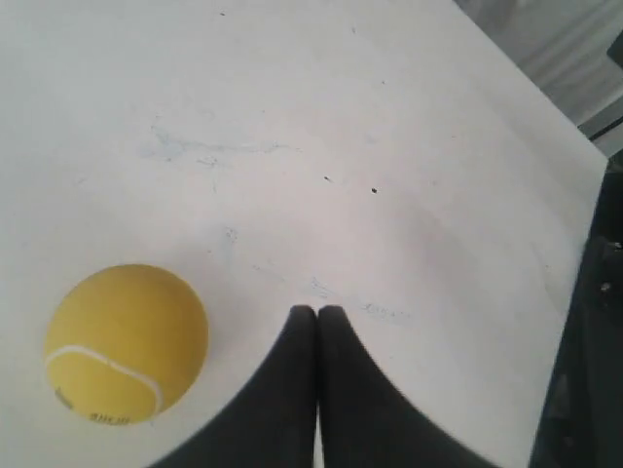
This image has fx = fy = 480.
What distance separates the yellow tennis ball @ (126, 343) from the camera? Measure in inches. Roughly 6.2 in.
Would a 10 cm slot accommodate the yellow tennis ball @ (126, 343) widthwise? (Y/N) Y
